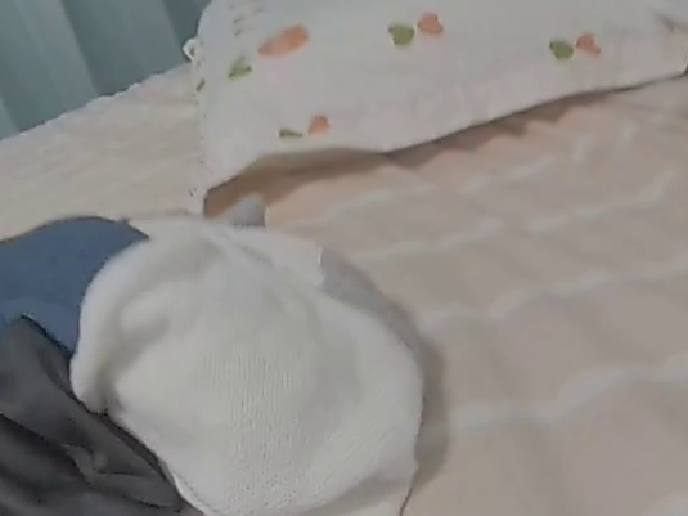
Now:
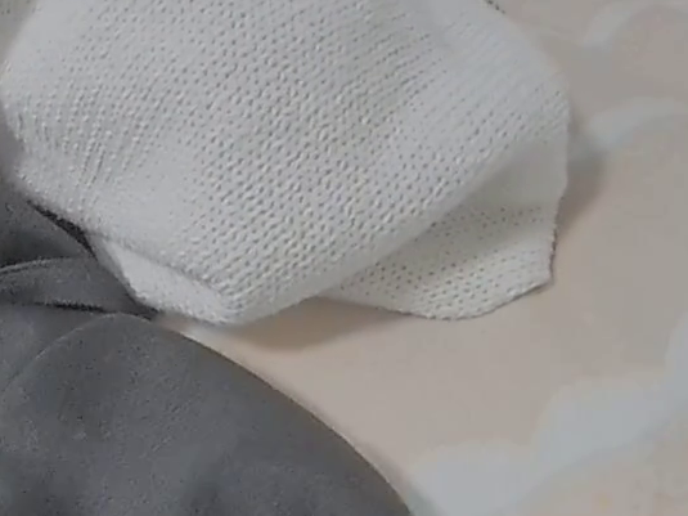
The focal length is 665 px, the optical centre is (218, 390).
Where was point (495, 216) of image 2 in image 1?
[374, 486]
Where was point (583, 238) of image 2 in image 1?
[421, 498]
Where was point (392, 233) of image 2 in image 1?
[313, 503]
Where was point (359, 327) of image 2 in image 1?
out of view
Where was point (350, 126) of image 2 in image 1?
[298, 451]
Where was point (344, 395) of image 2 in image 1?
out of view
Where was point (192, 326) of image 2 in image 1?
out of view
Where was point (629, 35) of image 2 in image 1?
[515, 320]
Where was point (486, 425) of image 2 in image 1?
out of view
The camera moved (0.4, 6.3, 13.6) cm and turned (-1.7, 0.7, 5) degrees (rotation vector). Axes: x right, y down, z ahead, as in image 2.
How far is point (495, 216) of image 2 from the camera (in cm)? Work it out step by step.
In image 1: (374, 486)
Lens distortion: too large to triangulate
Depth by eye ~ 12.5 cm
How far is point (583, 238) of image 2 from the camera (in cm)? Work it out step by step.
In image 1: (421, 498)
Lens distortion: too large to triangulate
Depth by eye ~ 13.2 cm
